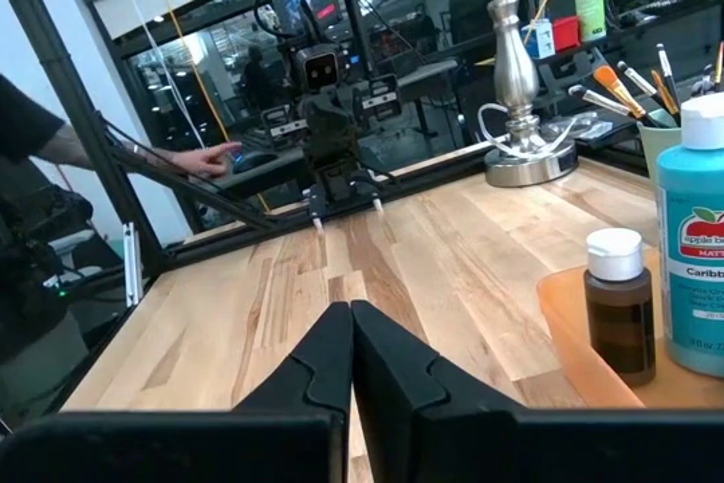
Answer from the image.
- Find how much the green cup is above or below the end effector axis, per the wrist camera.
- up 1.3 cm
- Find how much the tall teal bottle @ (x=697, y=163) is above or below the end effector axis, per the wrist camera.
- up 1.6 cm
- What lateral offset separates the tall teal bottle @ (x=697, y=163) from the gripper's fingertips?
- right 18.3 cm
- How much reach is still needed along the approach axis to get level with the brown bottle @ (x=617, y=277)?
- about 12.8 cm
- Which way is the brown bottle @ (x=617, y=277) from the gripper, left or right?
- right
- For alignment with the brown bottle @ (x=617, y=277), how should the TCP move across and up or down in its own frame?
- right 16.2 cm; down 5.0 cm
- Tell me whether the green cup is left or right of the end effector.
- right
